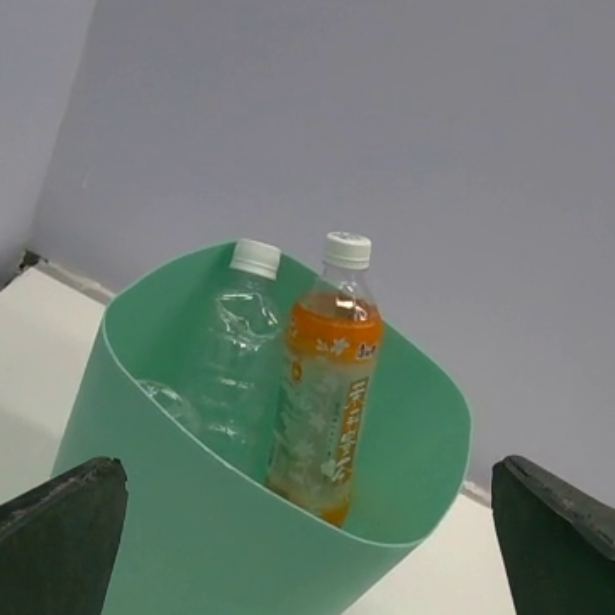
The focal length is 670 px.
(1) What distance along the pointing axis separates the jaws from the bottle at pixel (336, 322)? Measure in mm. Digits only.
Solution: 212
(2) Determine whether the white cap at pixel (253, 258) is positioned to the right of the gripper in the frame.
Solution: No.
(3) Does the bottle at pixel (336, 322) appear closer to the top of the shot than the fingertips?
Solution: Yes.
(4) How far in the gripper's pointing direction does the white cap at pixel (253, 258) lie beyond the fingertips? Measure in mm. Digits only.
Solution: 253
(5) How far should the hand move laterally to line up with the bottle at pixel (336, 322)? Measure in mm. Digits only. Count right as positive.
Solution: 7
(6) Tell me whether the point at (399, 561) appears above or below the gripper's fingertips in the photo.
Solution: Below.
